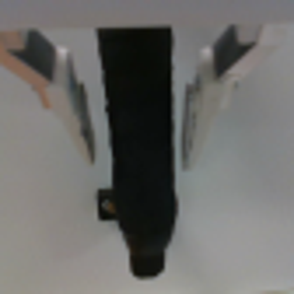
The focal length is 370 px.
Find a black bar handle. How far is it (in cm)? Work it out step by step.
Location: (138, 148)
Edges: (114, 152), (173, 150)
Span in the image = √((173 - 114)² + (152 - 150)²) = 59 px
True span ≈ 2.7 cm
Depth = focal length · true span / span in the image = 370 · 2.7 / 59 = 16.9 cm
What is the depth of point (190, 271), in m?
0.29
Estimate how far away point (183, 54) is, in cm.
22.3
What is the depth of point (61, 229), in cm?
26.4
